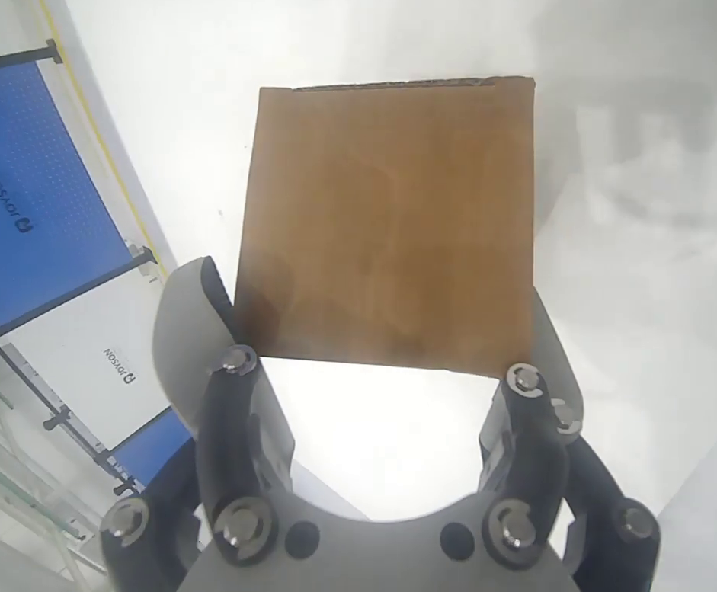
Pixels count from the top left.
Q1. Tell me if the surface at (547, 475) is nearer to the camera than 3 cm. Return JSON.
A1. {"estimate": false}

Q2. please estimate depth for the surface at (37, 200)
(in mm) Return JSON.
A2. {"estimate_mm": 2458}

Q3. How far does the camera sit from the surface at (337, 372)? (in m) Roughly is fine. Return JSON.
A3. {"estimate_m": 0.40}

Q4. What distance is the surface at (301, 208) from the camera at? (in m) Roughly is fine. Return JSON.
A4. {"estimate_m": 0.11}

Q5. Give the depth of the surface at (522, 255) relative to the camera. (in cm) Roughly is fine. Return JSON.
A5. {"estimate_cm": 10}

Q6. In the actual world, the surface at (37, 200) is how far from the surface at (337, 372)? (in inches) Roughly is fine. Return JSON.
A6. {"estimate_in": 120}

